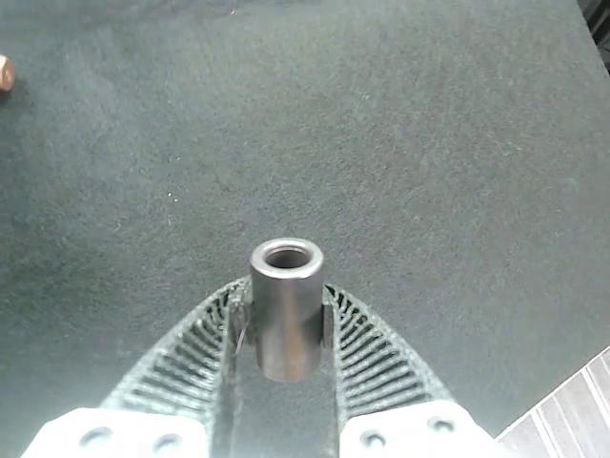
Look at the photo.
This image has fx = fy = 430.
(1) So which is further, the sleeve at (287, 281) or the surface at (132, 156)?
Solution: surface at (132, 156)
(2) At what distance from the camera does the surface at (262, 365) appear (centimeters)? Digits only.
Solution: 12.7
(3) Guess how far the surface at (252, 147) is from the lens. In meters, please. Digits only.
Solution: 0.242
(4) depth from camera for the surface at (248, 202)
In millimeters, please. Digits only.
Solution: 234
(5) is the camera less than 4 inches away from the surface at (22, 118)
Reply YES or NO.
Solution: NO
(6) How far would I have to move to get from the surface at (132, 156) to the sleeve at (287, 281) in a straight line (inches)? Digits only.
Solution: 5.7
